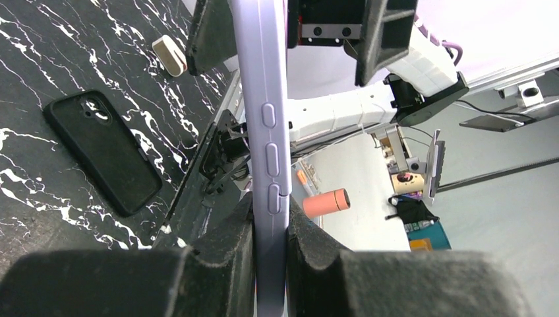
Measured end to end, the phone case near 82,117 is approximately 151mm.
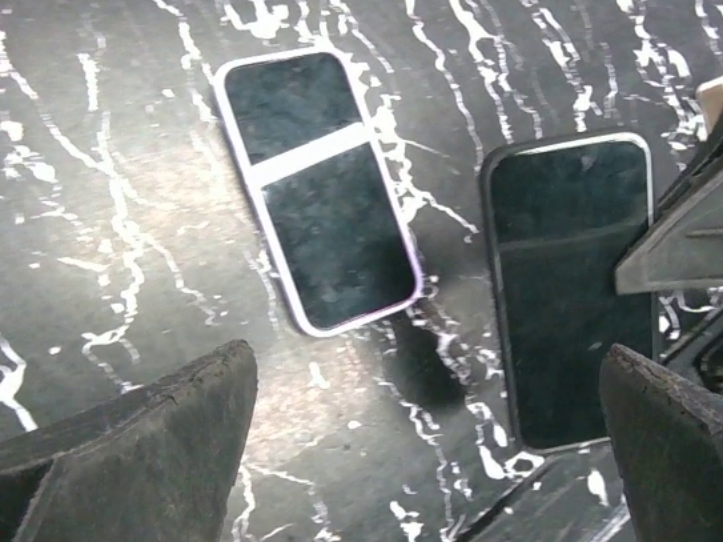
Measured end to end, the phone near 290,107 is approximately 150mm.
